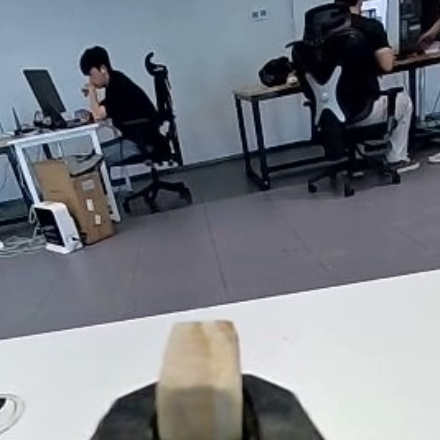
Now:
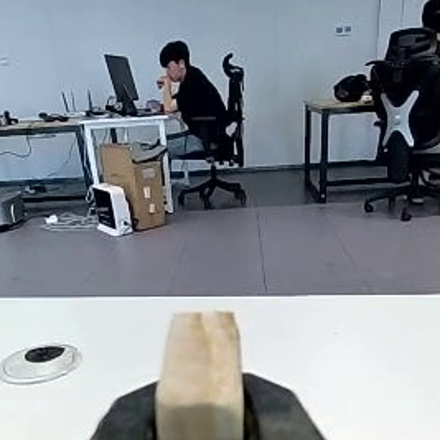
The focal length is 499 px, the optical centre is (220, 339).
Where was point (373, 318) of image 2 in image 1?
[322, 316]
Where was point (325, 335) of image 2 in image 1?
[276, 342]
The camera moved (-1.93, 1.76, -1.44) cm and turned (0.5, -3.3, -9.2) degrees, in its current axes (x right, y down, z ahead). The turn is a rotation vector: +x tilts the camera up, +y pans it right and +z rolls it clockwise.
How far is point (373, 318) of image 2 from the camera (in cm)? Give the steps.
In image 1: (322, 316)
Lens distortion: small
With the camera's turn undone = (322, 316) rotated by (-0.5, 3.3, 9.2) degrees = (354, 339)
Shift in y = 339 - 318 = 21 px
Pixels from centre = 339 - 339 = 0 px
Depth = (focal length * move down - pixels from centre * move ahead) / shift = (499 * 1.76 - 0 * (-1.44)) / 21 = (878.24 - 0) / 21 = 878.24 / 21 = 41.8 cm
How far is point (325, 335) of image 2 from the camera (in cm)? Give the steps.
In image 1: (276, 342)
Lens distortion: small
With the camera's turn undone = (276, 342) rotated by (-0.5, 3.3, 9.2) degrees = (304, 358)
Shift in y = 358 - 335 = 23 px
Pixels from centre = 358 - 339 = 19 px
Depth = (focal length * move down - pixels from centre * move ahead) / shift = (499 * 1.76 - 19 * (-1.44)) / 23 = (878.24 - (-27.36)) / 23 = 905.6 / 23 = 39.4 cm
